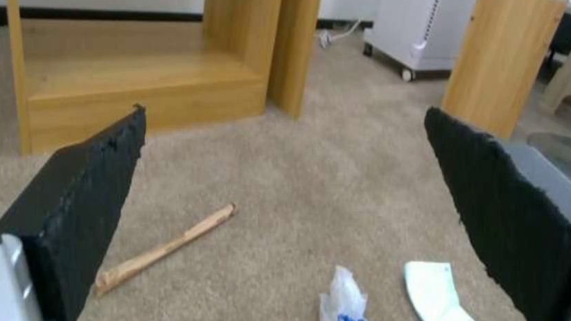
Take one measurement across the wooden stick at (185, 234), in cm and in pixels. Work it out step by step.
Physical size ≈ 25.9 cm
Edges: (96, 286), (236, 206)
Size in pixels = √((236 − 96)² + (286 − 206)²) = 161 px
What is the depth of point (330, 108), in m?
1.142
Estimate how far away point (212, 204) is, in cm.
66.4
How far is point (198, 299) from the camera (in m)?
0.501
